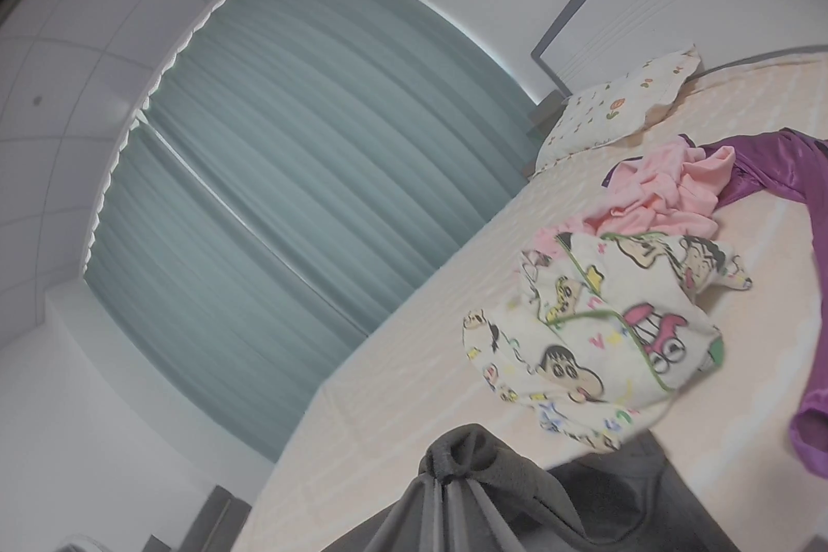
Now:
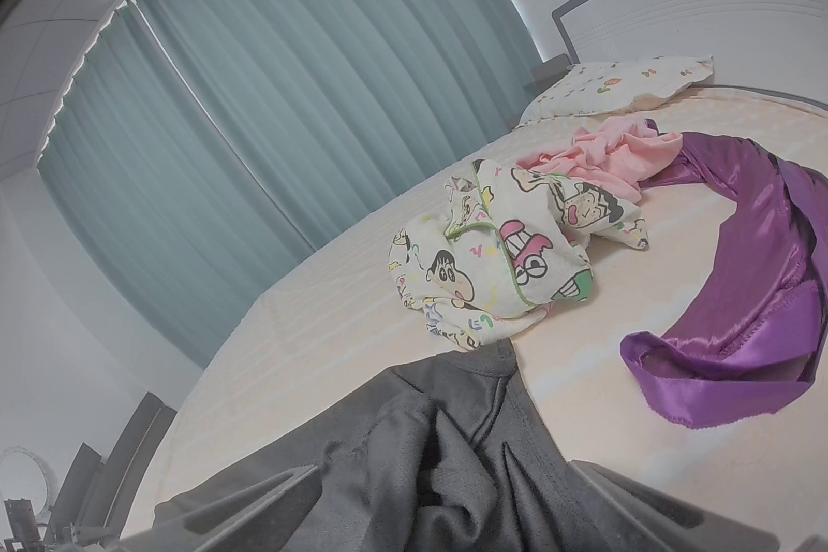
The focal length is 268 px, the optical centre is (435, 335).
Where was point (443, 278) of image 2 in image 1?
[558, 374]
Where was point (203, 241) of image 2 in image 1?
[257, 338]
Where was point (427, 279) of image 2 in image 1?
[530, 372]
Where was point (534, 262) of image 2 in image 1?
[672, 346]
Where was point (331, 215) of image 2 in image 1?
[375, 296]
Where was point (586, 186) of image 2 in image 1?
[688, 241]
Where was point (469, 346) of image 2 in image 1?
[608, 447]
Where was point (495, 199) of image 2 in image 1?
[607, 280]
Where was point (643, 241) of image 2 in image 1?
[747, 281]
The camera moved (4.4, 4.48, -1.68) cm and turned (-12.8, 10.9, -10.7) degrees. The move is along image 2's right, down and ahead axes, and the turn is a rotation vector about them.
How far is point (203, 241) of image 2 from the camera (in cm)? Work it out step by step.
Same point in image 1: (257, 338)
Lens distortion: too large to triangulate
Estimated depth: about 140.3 cm
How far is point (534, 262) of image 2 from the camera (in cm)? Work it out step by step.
Same point in image 1: (672, 346)
Lens distortion: too large to triangulate
Estimated depth: about 16.1 cm
